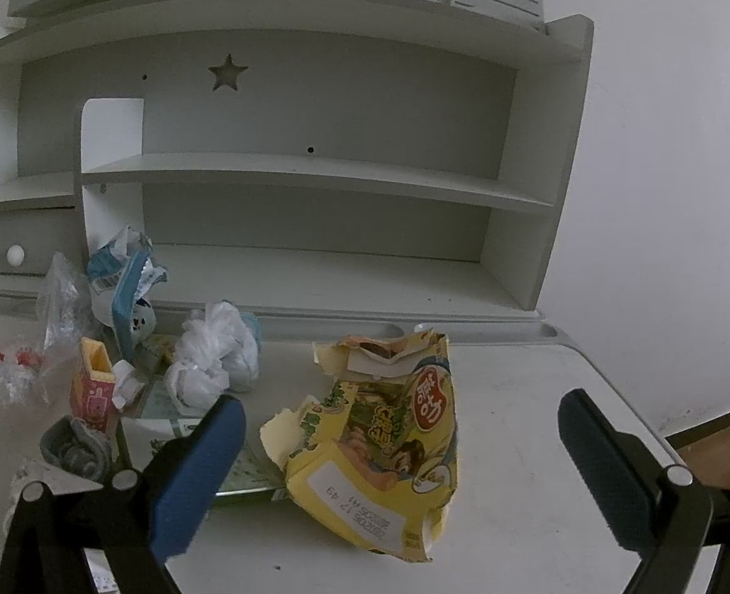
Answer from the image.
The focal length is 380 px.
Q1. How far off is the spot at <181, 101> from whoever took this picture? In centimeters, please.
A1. 45.4 centimetres

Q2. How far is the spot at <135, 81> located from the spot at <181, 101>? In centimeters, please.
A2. 9.3 centimetres

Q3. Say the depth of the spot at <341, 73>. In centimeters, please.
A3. 46.6 centimetres

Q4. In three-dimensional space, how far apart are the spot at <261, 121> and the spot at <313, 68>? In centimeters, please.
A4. 10.4 centimetres

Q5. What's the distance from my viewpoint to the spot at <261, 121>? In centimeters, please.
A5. 48.4 centimetres

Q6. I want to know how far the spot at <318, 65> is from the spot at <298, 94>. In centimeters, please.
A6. 5.1 centimetres

